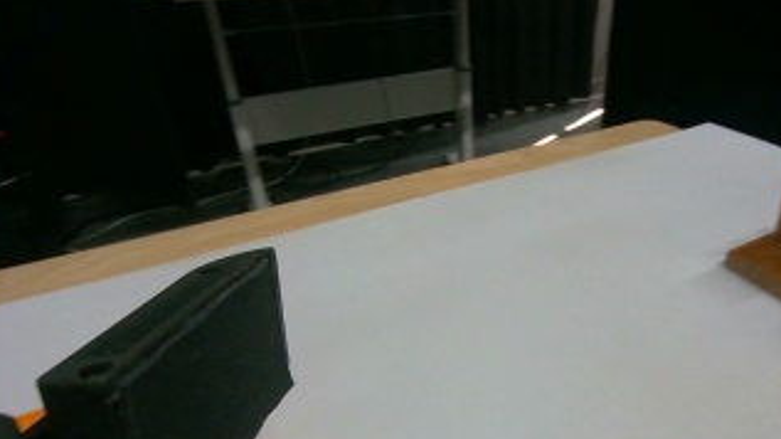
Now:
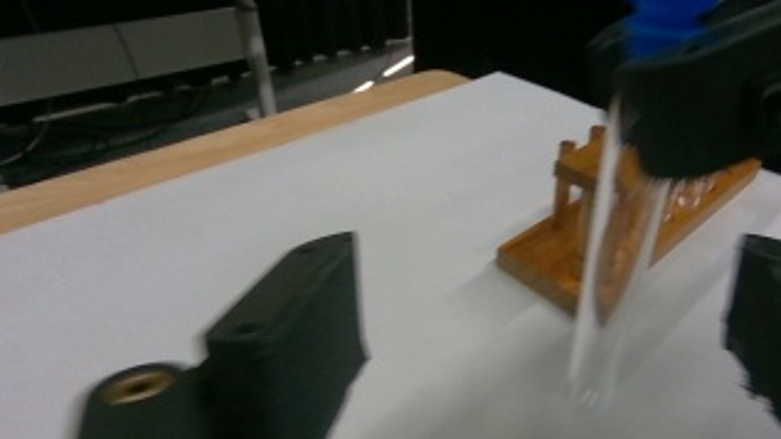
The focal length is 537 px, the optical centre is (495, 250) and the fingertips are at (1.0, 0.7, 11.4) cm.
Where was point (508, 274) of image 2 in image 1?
[735, 273]
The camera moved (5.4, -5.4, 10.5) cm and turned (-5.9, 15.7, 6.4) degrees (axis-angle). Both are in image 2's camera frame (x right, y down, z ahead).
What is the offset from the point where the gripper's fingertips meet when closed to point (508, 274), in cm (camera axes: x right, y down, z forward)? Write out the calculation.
In image 1: (735, 273)
Lens distortion: small
Corrected for the turn = (735, 273) rotated by (5.9, -15.7, -6.4) degrees = (573, 201)
Disparity in y = 201 - 274 = -73 px
Pixels from centre = 201 - 250 = -49 px
Depth = (focal length · move down - pixels from centre · move ahead) / disparity = (537 · (-5.4) - (-49) · 10.5) / (-73) = (-2899.8 - (-514.5)) / (-73) = -2385.3 / (-73) = 32.7 cm
Right of the camera = (x - centre x) · depth / focal length = (508 - 495) · 32.7 / 537 = 0.8 cm
Down from the camera = (y - centre y) · depth / focal length = (274 - 250) · 32.7 / 537 = 1.5 cm
Offset = (right, down, depth) - fingertips = (0.8, 1.5, 32.7) - (1.0, 0.7, 11.4) = (-0.2, 0.8, 21.3) cm
Between the fingers? no
